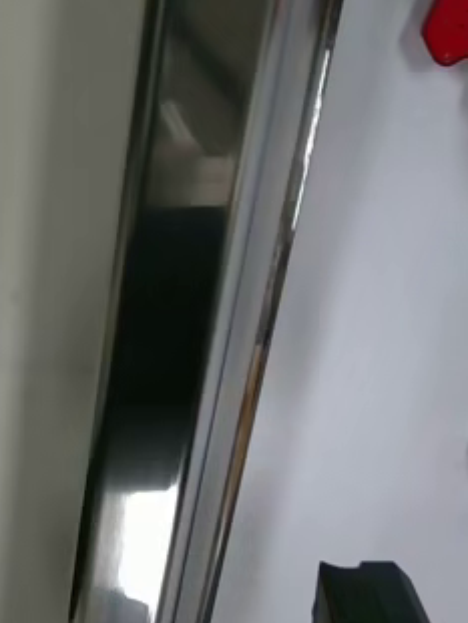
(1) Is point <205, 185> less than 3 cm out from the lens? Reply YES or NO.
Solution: NO
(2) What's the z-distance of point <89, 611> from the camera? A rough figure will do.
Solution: roughly 10 cm
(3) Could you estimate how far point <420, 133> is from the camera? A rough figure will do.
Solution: roughly 11 cm
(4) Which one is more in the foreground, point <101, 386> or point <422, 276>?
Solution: point <101, 386>
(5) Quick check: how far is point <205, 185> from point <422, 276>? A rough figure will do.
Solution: roughly 5 cm
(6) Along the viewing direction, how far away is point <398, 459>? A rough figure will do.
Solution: roughly 13 cm
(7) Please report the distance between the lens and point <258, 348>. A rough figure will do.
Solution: roughly 12 cm
